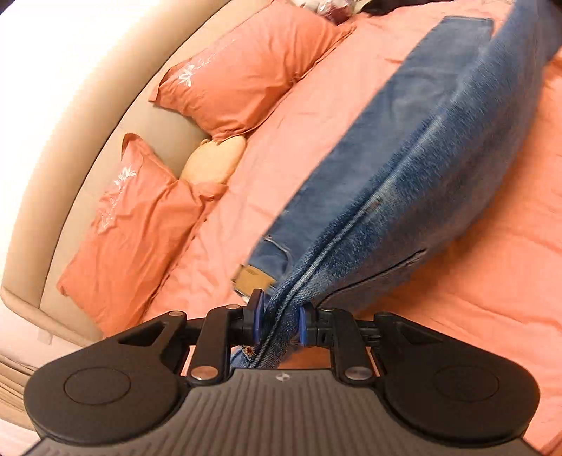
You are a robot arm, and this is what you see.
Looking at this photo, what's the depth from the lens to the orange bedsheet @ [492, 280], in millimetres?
205 mm
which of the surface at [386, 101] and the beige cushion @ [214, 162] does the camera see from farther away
the beige cushion @ [214, 162]
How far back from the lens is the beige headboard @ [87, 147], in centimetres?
69.5 cm
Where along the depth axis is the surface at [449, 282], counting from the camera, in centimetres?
23.8 cm
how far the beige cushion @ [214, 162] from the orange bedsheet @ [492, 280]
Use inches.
28.4 in
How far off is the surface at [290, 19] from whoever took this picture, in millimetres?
668 mm
